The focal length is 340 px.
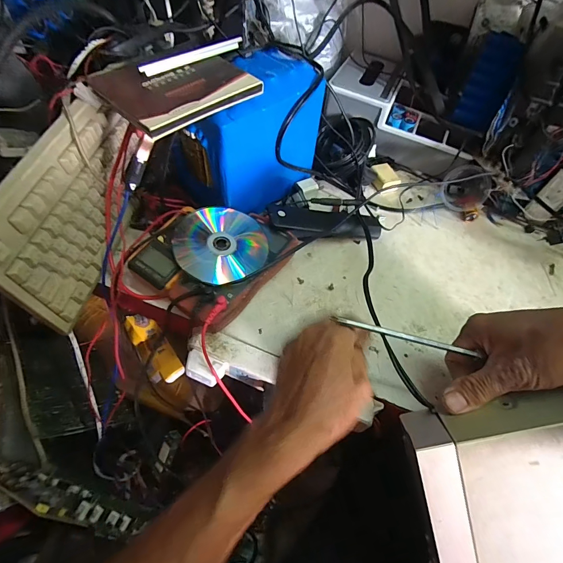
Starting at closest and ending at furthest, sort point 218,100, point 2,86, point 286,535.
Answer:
point 218,100
point 2,86
point 286,535

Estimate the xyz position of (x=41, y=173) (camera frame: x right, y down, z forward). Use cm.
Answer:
(-23.2, -10.5, 32.8)

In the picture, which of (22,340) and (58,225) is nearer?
(58,225)

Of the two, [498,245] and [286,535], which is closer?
[498,245]

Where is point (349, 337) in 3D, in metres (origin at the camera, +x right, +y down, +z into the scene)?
(0.061, 0.051, 0.307)

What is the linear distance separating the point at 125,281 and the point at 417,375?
373 mm

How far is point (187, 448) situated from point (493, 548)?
492mm

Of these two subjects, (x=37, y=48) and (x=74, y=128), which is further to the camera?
(x=37, y=48)

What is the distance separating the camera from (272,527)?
72.8cm

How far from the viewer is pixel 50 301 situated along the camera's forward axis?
0.349 metres

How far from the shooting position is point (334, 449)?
0.816 meters

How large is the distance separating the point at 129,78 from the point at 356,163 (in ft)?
1.062

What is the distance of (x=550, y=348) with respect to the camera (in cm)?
26.2

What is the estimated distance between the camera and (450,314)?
44.9 centimetres

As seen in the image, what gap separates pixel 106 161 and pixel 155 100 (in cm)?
11.3

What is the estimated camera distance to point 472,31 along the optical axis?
21.73 inches

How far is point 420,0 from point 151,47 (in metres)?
0.422

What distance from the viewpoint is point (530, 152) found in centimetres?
47.9

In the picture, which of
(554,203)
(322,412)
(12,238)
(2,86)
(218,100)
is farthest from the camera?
(554,203)

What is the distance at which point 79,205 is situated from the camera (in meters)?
0.372

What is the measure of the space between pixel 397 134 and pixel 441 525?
0.536 meters

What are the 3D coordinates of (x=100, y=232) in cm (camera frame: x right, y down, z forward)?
(-21.8, -5.9, 40.8)

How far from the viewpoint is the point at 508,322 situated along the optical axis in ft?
0.945
